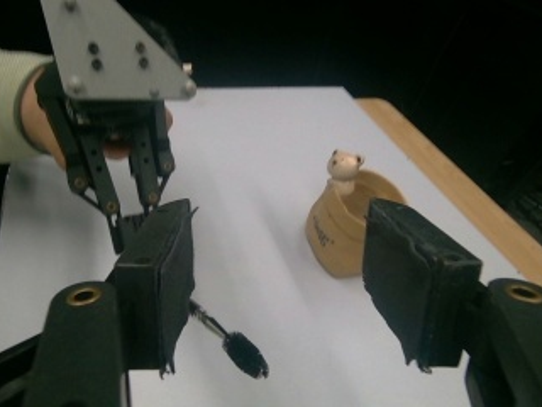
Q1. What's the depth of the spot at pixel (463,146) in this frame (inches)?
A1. around 61.1 in

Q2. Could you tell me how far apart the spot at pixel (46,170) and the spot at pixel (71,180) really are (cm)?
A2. around 20.6 cm

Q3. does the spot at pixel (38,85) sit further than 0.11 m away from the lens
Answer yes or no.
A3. yes

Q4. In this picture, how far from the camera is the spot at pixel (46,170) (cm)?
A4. around 37.0 cm

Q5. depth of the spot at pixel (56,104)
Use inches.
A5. around 7.8 in

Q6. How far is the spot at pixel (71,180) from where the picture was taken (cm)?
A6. around 20.5 cm

